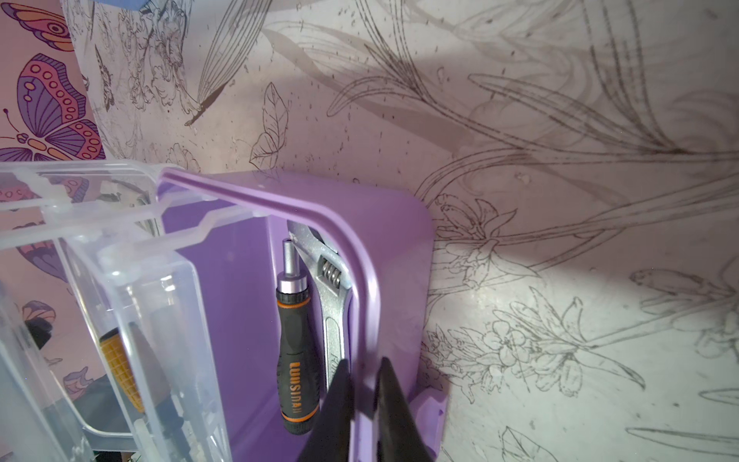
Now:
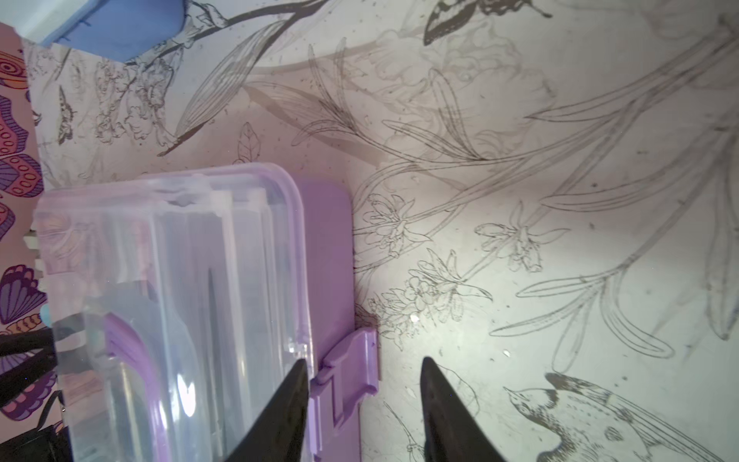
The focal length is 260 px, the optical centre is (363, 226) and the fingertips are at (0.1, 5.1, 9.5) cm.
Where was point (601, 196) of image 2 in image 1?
out of view
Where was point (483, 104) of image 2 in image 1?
[706, 34]
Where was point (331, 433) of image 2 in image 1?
out of view
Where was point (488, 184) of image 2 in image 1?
[682, 201]
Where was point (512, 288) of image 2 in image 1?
[693, 381]
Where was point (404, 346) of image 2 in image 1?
[475, 399]
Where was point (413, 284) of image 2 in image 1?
[499, 330]
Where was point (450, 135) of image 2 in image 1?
[609, 101]
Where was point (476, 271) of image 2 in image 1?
[620, 338]
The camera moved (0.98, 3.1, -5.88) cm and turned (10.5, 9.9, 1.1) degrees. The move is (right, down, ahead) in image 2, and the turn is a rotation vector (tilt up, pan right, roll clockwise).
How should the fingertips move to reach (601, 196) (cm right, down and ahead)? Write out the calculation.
Match in image 1: out of view, so can't triangulate
Depth ≈ 13.5 cm
Right of the camera = (x - centre x) × depth / focal length = (601 - 363) × 13.5 / 260 = 12.4 cm
Down from the camera = (y - centre y) × depth / focal length = (196 - 226) × 13.5 / 260 = -1.6 cm
Offset = (right, down, depth) - fingertips = (12.4, -1.6, 13.5) - (0.1, 5.1, 9.5) = (12.3, -6.7, 4.0) cm
Would closing now pinch that exact spot? no
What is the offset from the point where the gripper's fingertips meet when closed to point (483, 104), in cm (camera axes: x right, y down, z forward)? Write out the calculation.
Match in image 1: (706, 34)
Lens distortion: small
Without the rotation = (706, 34) rotated by (-10.5, -9.9, -1.1) degrees = (579, 119)
Disparity in x = 579 - 483 = 96 px
Pixels from centre = 579 - 363 = 216 px
Depth = (focal length × move right - pixels from centre × move ahead) / disparity = (260 × 0.98 - 216 × (-5.88)) / 96 = (254.8 - (-1270.08)) / 96 = 1524.88 / 96 = 15.9 cm
Right of the camera ≈ 7.3 cm
Down from the camera ≈ -6.9 cm
Offset = (right, down, depth) - fingertips = (7.3, -6.9, 15.9) - (0.1, 5.1, 9.5) = (7.2, -12.0, 6.4) cm
Would closing now pinch that exact spot? no
